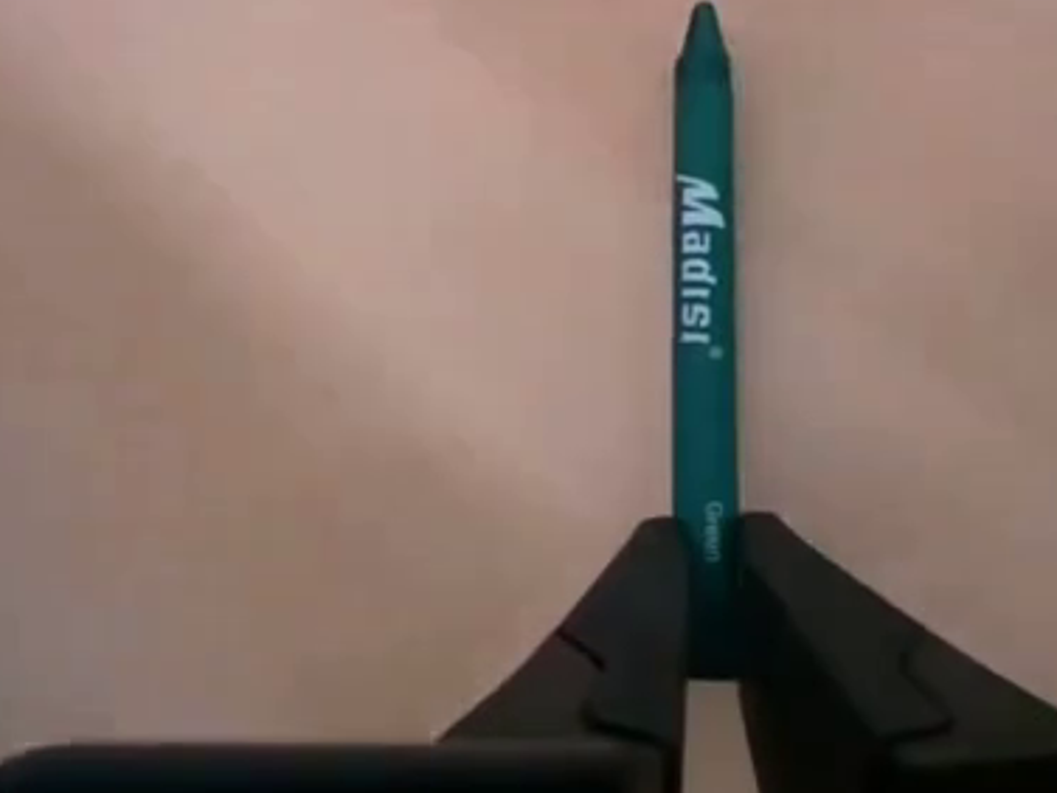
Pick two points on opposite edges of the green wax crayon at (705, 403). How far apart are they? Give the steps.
Physical size ≈ 8.5 cm
Endpoints: (705, 4), (705, 673)
Size in the image = 673 − 4 = 669 px
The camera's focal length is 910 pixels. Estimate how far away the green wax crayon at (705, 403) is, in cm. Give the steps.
Distance = focal length × physical size / size in the image = 910 × 8.5 / 669 = 11.6 cm
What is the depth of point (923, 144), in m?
0.117
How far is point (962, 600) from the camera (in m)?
0.105
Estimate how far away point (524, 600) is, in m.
0.117
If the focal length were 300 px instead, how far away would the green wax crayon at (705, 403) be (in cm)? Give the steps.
Distance = focal length × physical size / size in the image = 300 × 8.5 / 669 = 3.8 cm
